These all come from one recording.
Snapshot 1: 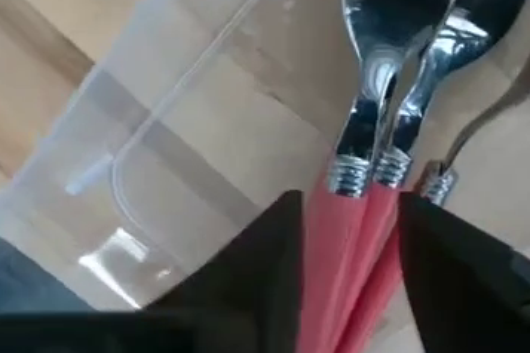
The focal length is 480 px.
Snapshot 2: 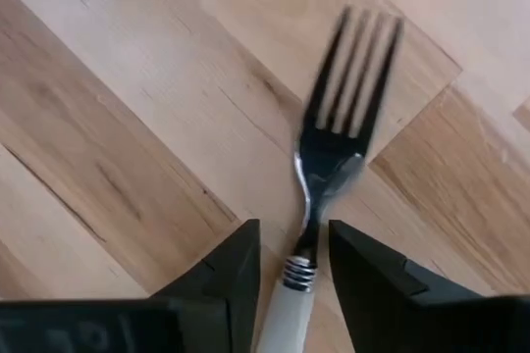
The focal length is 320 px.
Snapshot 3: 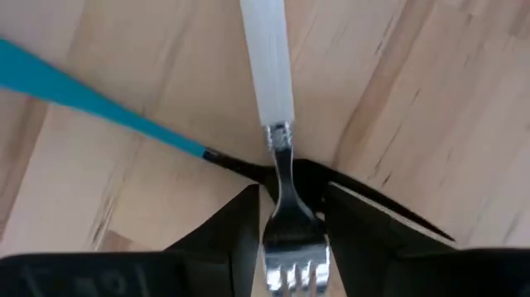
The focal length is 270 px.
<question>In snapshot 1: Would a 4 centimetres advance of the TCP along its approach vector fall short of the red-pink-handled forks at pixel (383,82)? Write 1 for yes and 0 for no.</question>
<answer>0</answer>
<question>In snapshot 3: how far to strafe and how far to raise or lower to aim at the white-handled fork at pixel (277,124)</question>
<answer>0.7 centimetres to the left and 2.9 centimetres up.</answer>
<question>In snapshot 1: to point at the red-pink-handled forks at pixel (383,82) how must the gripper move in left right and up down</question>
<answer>0.8 centimetres to the right and 2.4 centimetres up.</answer>
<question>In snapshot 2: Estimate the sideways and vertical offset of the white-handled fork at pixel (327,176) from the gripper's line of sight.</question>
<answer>0.9 centimetres to the right and 1.8 centimetres up.</answer>
